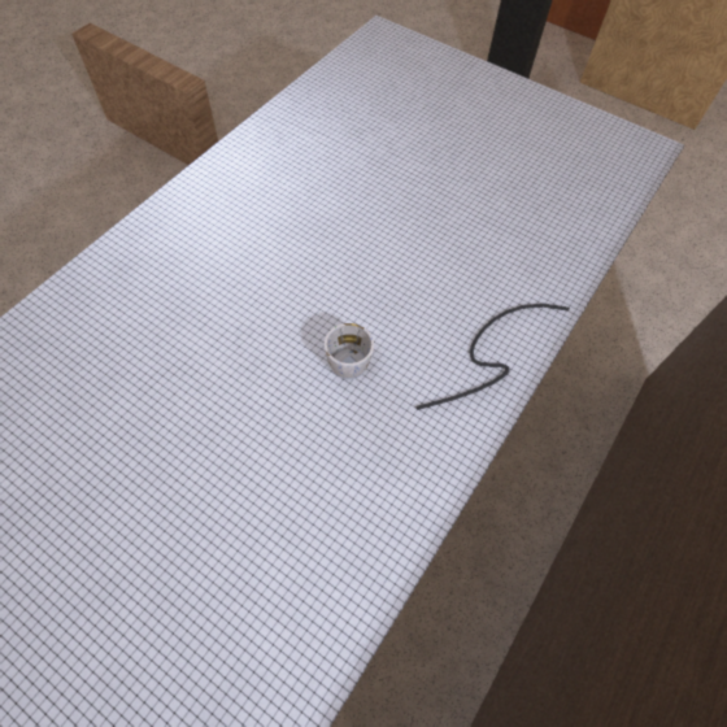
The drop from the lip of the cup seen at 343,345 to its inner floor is 55 millimetres.
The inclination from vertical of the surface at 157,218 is 90°.
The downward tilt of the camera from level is 60°.
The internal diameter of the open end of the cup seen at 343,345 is 64 millimetres.
